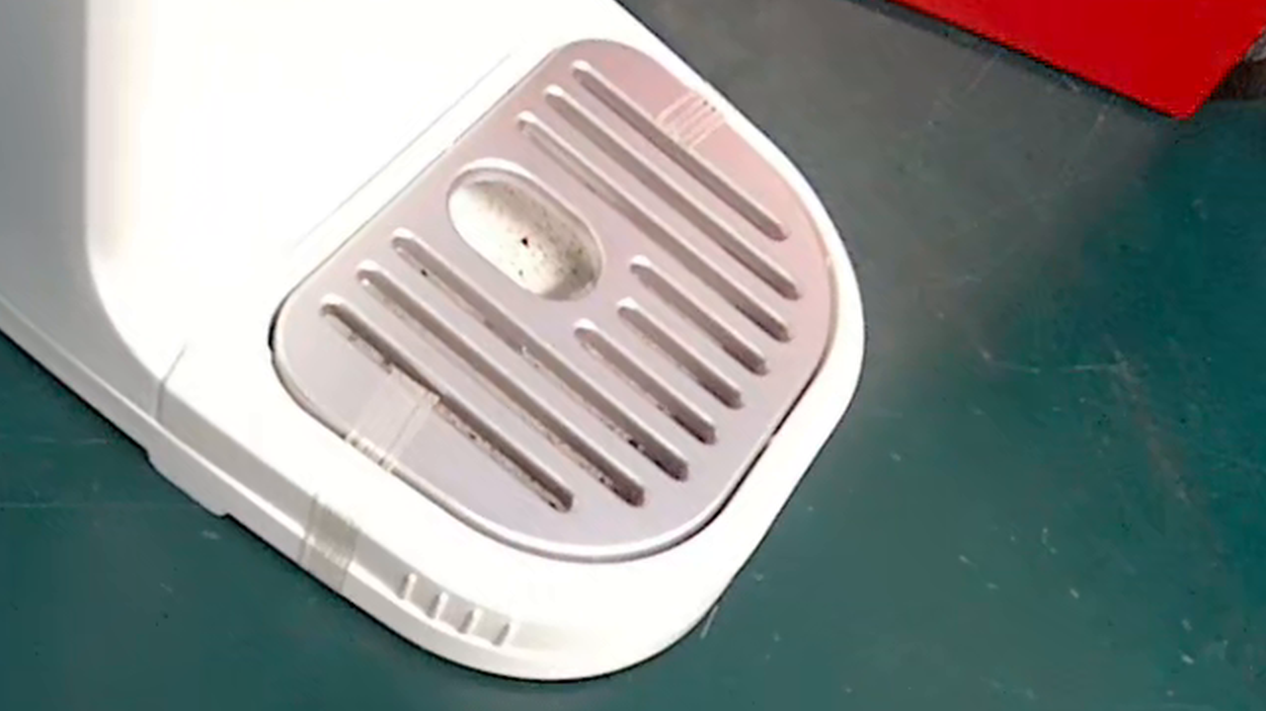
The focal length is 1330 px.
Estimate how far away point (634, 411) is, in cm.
20.1
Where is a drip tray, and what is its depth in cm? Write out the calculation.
Pixel: (559, 340)
Edges: (429, 167), (733, 491)
Apparent size = sqrt((733 - 429)^2 + (491 - 167)^2) = 444 px
True size: about 6.7 cm
Distance from the camera = focal length * true size / apparent size = 1330 * 6.7 / 444 = 20.1 cm
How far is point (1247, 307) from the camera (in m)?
0.29
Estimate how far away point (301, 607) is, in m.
0.19
